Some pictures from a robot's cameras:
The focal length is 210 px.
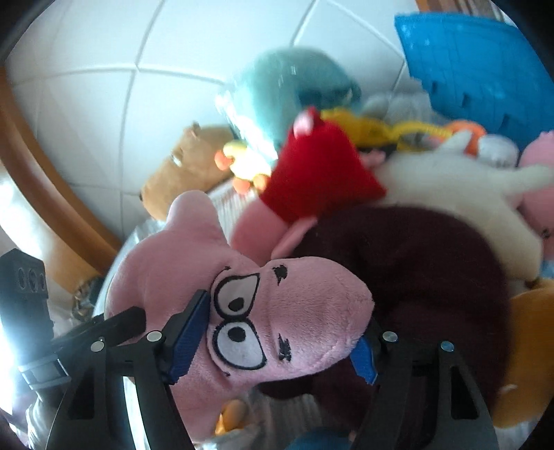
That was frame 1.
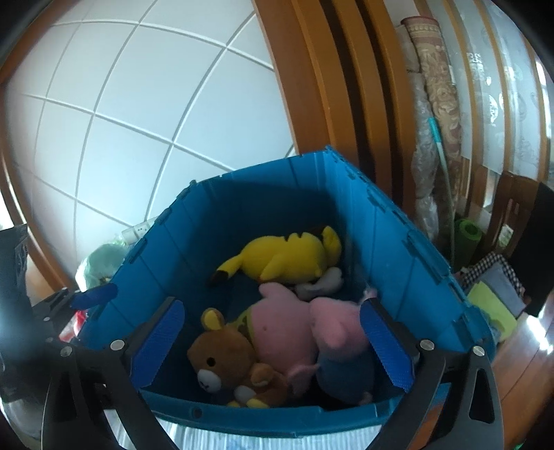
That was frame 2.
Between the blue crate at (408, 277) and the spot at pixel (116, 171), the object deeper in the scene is the spot at pixel (116, 171).
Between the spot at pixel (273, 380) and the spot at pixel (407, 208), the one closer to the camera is the spot at pixel (273, 380).
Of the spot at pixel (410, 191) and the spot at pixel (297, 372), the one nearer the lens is the spot at pixel (297, 372).
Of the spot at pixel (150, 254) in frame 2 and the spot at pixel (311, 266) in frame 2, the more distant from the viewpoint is the spot at pixel (311, 266) in frame 2.
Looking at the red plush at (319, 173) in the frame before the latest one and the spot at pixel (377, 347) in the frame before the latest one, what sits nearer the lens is the spot at pixel (377, 347) in the frame before the latest one.
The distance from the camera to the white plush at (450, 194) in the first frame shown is 0.136 m.
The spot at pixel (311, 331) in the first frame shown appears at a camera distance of 0.082 m.
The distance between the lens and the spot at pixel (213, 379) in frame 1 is 0.100 m.
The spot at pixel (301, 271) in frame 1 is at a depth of 0.103 m.
